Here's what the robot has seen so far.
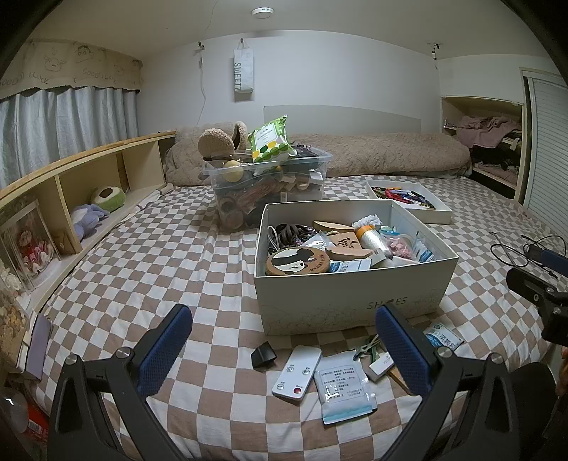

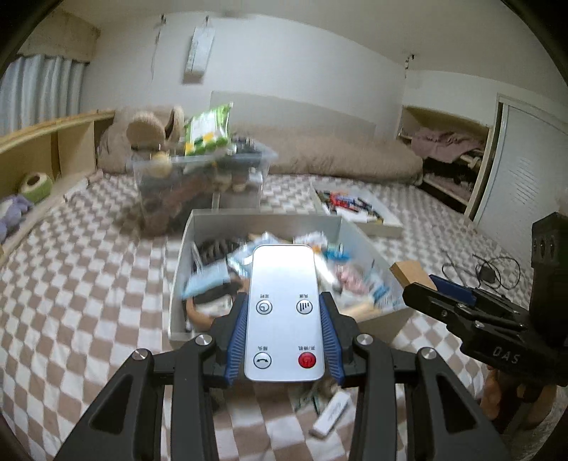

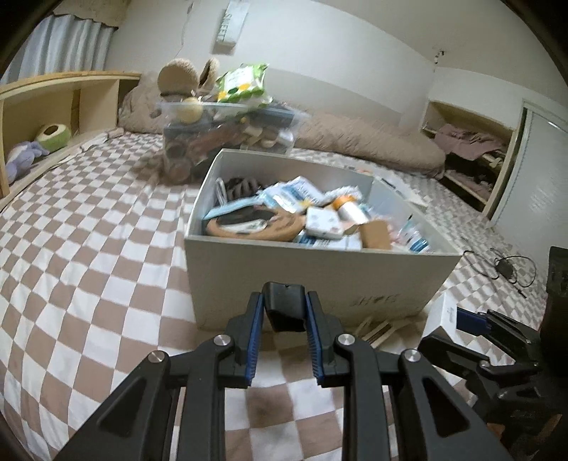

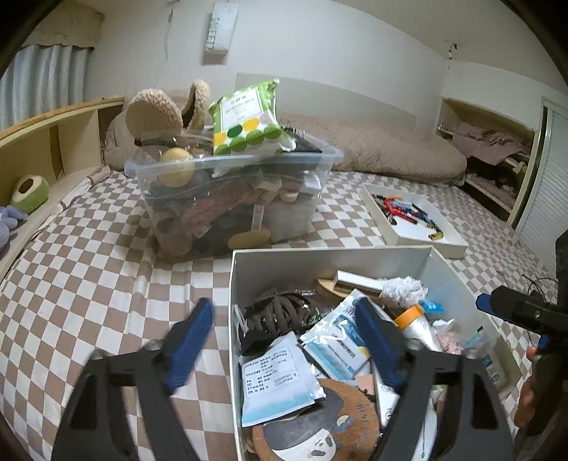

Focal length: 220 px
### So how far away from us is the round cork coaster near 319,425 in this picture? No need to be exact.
The round cork coaster near 319,425 appears at a camera distance of 12 centimetres.

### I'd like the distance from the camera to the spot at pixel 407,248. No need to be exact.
The spot at pixel 407,248 appears at a camera distance of 28 centimetres.

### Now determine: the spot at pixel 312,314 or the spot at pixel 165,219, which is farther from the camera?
Of the spot at pixel 312,314 and the spot at pixel 165,219, the more distant from the viewpoint is the spot at pixel 165,219.

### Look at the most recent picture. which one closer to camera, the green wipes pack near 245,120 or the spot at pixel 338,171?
Of the green wipes pack near 245,120 and the spot at pixel 338,171, the lower depth value goes to the green wipes pack near 245,120.

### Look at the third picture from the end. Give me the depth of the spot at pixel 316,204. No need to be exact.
The spot at pixel 316,204 sits 73 centimetres from the camera.

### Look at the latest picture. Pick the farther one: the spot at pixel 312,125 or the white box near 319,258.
As for the spot at pixel 312,125 and the white box near 319,258, the farther away is the spot at pixel 312,125.

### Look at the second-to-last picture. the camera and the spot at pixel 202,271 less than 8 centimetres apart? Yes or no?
No

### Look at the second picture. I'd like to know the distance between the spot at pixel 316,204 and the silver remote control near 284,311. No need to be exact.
Going straight from the spot at pixel 316,204 to the silver remote control near 284,311 covers 66 centimetres.

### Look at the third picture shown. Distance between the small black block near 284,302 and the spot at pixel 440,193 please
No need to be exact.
A string stretched from the small black block near 284,302 to the spot at pixel 440,193 would measure 127 centimetres.

